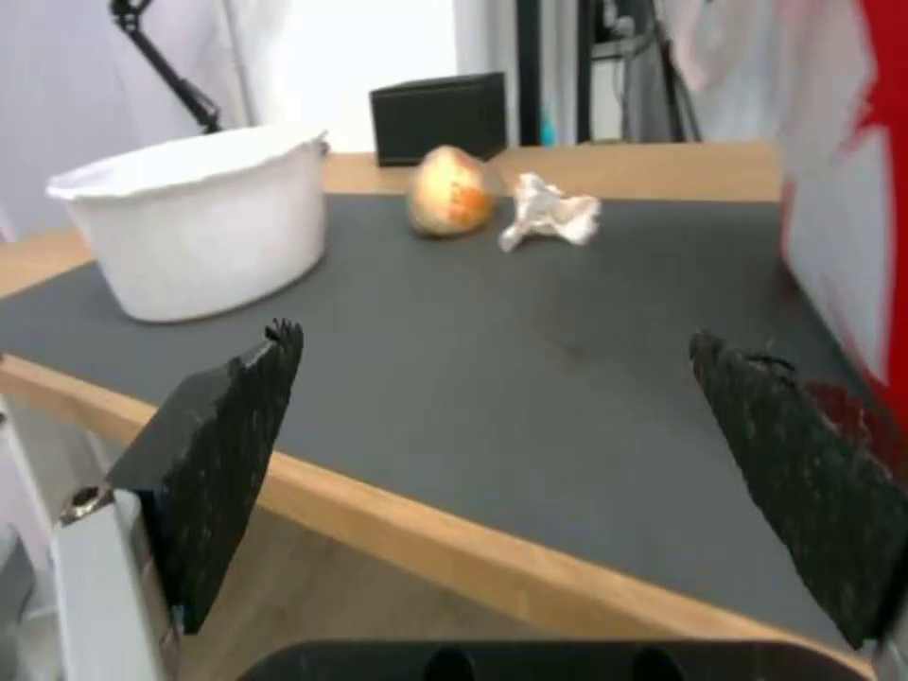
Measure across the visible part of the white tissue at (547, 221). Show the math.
Actual size: about 6.8 cm
Edges: (515, 211), (591, 236)
Apparent size = sqrt((591 - 515)^2 + (236 - 211)^2) = 80 px
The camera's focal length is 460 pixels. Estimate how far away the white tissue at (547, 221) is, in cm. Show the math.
Distance from the camera = focal length * actual size / apparent size = 460 * 6.8 / 80 = 39.1 cm
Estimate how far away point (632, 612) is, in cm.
16.4
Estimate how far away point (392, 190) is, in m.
0.641
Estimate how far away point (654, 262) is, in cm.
36.8
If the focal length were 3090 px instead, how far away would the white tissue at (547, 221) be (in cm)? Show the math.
Distance from the camera = focal length * actual size / apparent size = 3090 * 6.8 / 80 = 262.6 cm
